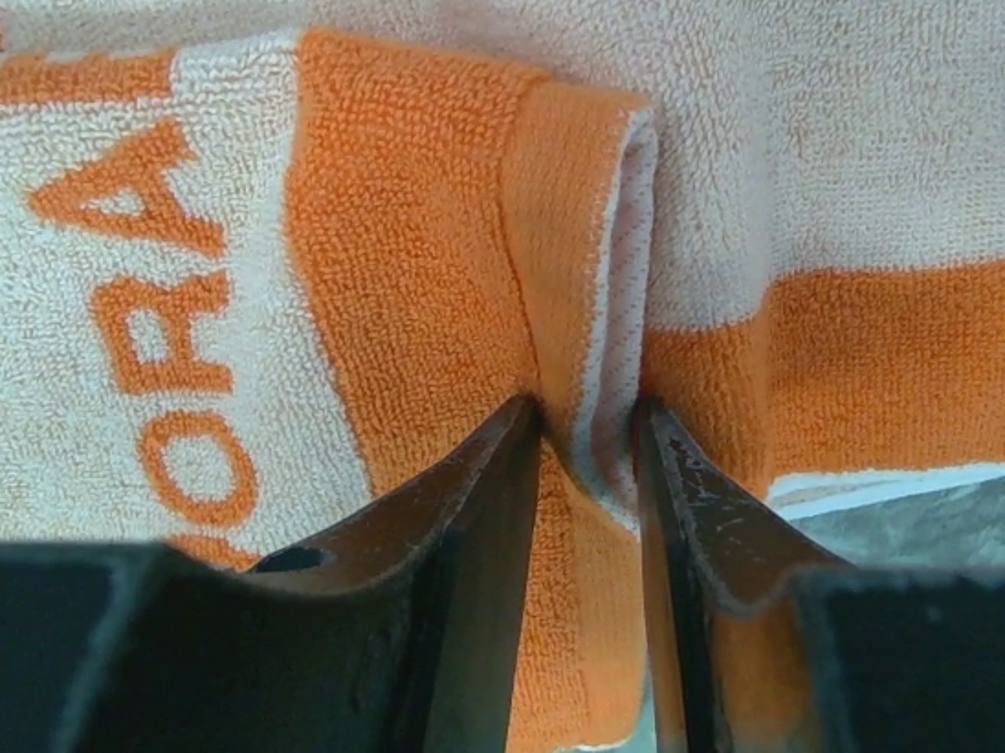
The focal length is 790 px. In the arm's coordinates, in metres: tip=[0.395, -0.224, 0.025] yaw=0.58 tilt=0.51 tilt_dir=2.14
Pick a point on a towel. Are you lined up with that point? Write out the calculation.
Towel: at (963, 226)
Going straight down, the gripper lands at: (587, 411)
Offset right in the image ≈ 0.069 m
Offset up in the image ≈ 0.035 m
Image right, in the arm's axes = (cos(yaw), sin(yaw)) = (cos(0.58), sin(0.58)) = (0.836, 0.548)
Image up, in the arm's axes = (-sin(yaw), cos(yaw)) = (-0.548, 0.836)
Move = offset right × image right + offset up × image up = 0.069 × (0.836, 0.548) + 0.035 × (-0.548, 0.836) = (0.039, 0.067) m
New position = tip + move = (0.395, -0.224) + (0.039, 0.067) = (0.434, -0.157) m
Length of the move = √(0.039² + 0.067²) = 0.078 m
Lined up (within 0.02 m)? 0.078 ≥ 0.02, so no
